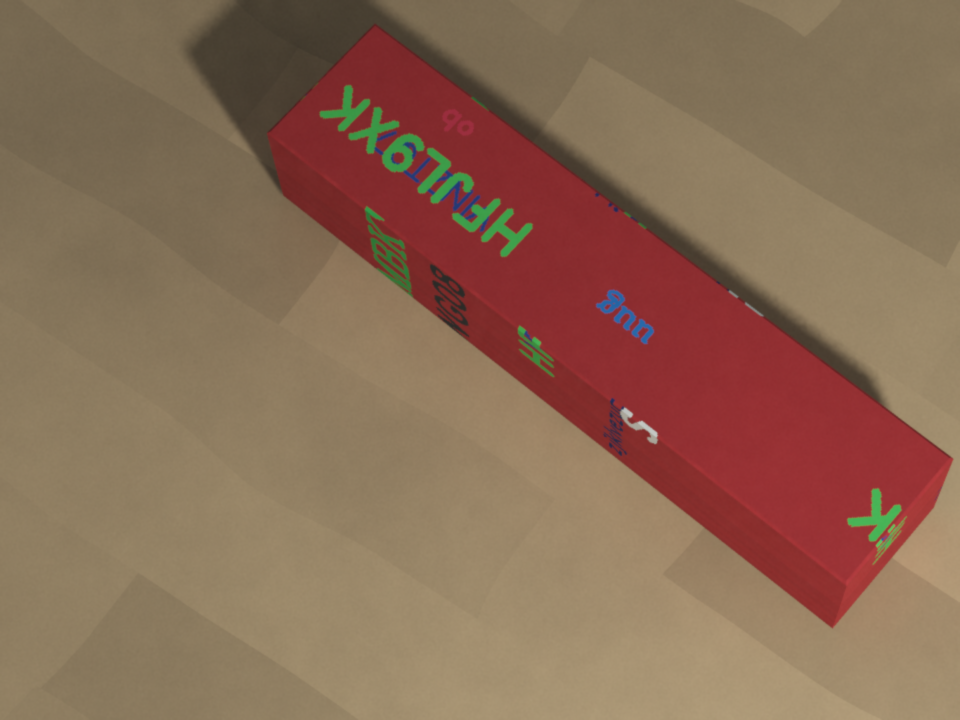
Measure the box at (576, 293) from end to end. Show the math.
Real size ≈ 18.8 cm
Edges: (313, 86), (899, 548)
Size in the image = √((899 - 313)² + (548 - 86)²) = 746 px
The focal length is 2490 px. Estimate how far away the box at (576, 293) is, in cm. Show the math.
Distance from the camera = focal length · real size / size in the image = 2490 · 18.8 / 746 = 62.8 cm
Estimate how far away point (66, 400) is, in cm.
64.7
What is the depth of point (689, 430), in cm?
59.7
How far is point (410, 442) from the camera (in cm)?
63.9
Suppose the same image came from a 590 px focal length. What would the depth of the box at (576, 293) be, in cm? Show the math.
Distance from the camera = focal length · real size / size in the image = 590 · 18.8 / 746 = 14.9 cm
